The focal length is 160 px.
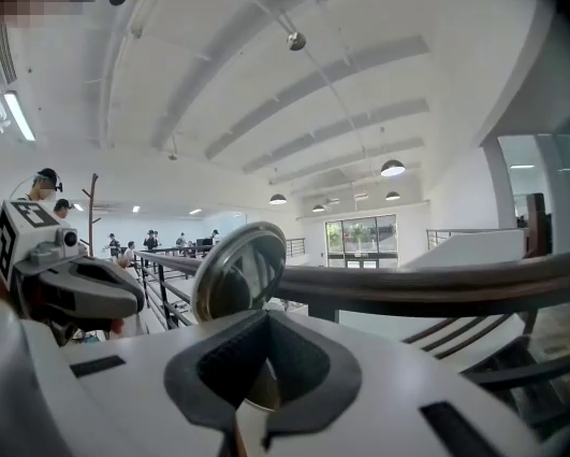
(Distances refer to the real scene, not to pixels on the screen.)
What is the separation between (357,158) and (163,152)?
19.502 ft

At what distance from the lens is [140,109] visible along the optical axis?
202.2cm

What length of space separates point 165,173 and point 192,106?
2496mm

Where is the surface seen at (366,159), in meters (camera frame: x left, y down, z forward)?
(-2.664, -2.208, 4.764)

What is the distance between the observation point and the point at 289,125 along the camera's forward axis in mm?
3713

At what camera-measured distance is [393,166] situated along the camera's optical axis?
289.2 centimetres

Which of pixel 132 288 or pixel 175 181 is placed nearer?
pixel 132 288

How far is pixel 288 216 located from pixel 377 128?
4407 millimetres

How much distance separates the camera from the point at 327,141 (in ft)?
13.92

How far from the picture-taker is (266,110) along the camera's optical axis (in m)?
3.07

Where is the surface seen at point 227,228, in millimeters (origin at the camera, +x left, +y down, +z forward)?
(2192, -4, 5850)

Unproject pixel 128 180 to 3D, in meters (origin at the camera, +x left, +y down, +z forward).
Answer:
(4.489, -1.436, 3.324)

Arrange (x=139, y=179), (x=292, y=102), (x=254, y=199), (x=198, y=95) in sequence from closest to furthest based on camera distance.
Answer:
1. (x=198, y=95)
2. (x=292, y=102)
3. (x=139, y=179)
4. (x=254, y=199)

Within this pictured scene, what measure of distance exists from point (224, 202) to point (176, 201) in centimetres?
164.4

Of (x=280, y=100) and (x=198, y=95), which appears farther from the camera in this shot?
(x=280, y=100)

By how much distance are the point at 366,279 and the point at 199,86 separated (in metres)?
3.39

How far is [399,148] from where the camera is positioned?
159.47 inches

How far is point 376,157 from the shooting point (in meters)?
4.71

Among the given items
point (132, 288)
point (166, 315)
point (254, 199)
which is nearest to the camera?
point (132, 288)

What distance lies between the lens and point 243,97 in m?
2.64

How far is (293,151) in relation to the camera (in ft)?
15.08

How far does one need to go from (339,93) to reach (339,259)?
574.0 centimetres

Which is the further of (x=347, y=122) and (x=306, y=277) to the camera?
(x=347, y=122)
